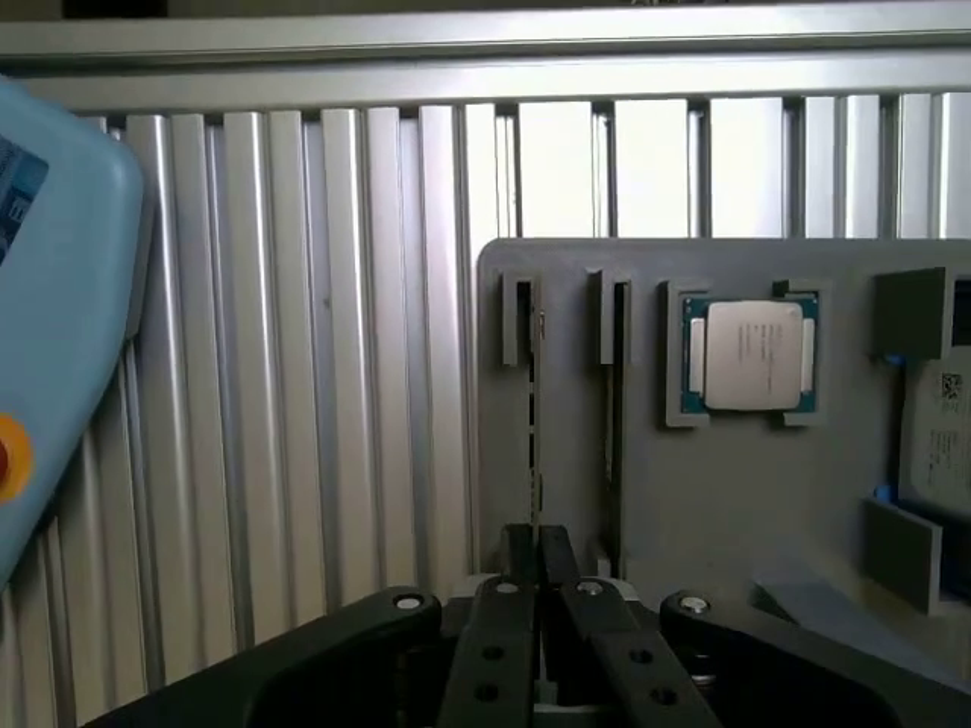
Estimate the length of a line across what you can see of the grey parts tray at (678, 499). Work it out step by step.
Real size ~ 17.1 cm
Opposite edges: (480, 421), (894, 421)
Apparent size = 894 - 480 = 414 px
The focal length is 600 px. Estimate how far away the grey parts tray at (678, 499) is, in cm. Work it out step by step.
Distance = focal length * real size / apparent size = 600 * 17.1 / 414 = 24.8 cm
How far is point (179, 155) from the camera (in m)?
0.246
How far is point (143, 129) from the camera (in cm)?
24.4
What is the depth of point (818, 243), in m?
0.241
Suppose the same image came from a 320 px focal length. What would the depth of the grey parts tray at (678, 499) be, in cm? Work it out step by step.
Distance = focal length * real size / apparent size = 320 * 17.1 / 414 = 13.2 cm
